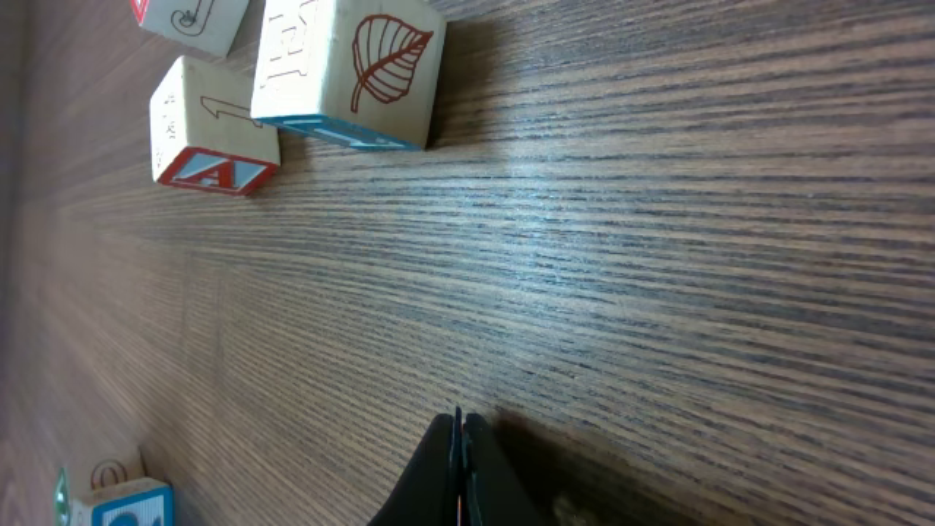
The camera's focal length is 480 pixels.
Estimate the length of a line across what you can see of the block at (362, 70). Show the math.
Real span: about 3.9 cm
Edge pixels: (259, 55), (436, 81)
Apparent span = sqrt((436 - 259)^2 + (81 - 55)^2) = 179 px
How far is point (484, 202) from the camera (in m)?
0.099
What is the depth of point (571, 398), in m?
0.085
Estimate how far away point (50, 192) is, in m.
0.415
